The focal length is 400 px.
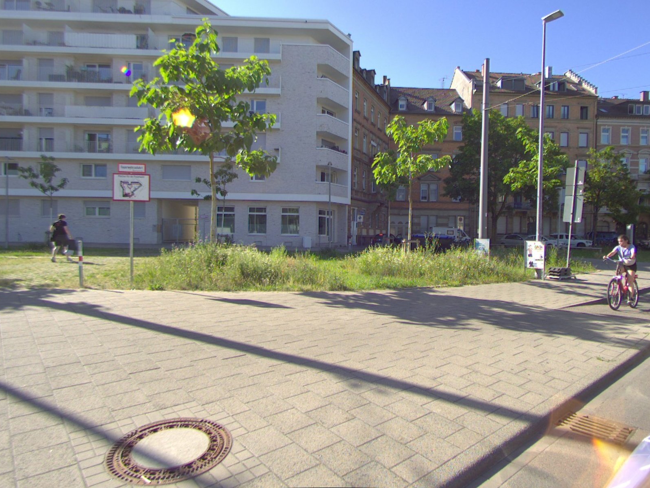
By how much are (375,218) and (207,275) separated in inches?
1427

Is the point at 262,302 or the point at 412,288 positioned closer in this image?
the point at 262,302

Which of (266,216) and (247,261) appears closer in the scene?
(247,261)

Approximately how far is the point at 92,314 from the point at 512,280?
10.9 meters

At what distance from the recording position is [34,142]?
3373 cm

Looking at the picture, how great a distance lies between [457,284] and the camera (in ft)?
34.9

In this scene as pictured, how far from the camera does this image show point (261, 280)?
9.75 metres

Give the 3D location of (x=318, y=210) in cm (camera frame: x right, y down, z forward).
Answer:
(-52, -284, 3538)

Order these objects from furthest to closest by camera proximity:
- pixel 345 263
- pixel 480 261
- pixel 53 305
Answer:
1. pixel 345 263
2. pixel 480 261
3. pixel 53 305

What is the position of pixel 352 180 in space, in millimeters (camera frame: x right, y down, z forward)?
(2671, -5804, 38357)

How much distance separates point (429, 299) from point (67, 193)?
1384 inches

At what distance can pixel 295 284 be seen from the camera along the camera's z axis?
930 centimetres

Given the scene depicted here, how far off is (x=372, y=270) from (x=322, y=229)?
26784 mm

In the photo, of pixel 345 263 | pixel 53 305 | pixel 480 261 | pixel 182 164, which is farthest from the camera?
pixel 182 164

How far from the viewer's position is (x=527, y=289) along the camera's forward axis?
10426mm

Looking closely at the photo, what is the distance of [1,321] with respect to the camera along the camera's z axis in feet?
18.4

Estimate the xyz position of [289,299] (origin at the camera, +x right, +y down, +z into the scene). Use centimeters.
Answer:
(-67, 102, 778)

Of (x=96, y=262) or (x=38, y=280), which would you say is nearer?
(x=38, y=280)

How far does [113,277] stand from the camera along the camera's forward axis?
391 inches

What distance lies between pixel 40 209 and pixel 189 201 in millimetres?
11894

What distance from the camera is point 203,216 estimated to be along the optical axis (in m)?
34.2

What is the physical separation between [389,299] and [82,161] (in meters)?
34.4

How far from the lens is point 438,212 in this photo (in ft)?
162
